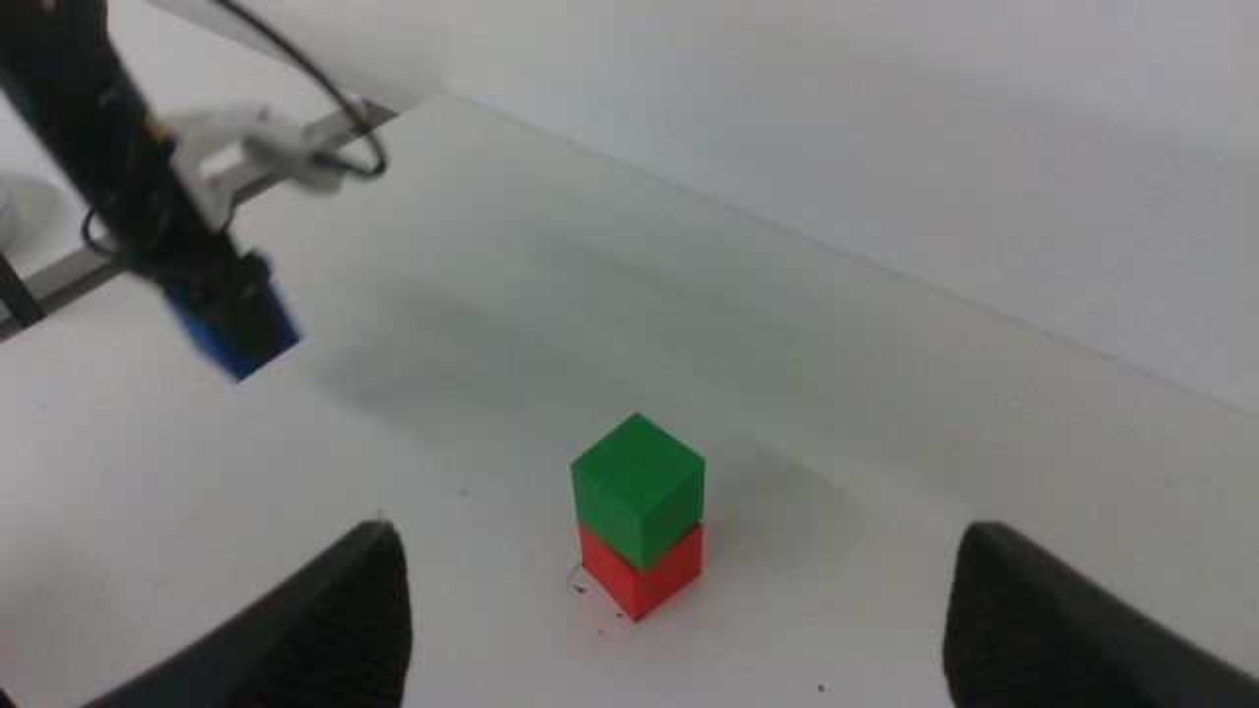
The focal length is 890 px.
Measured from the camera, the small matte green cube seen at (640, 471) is 44.6 cm away.
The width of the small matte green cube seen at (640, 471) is 7.0 cm.
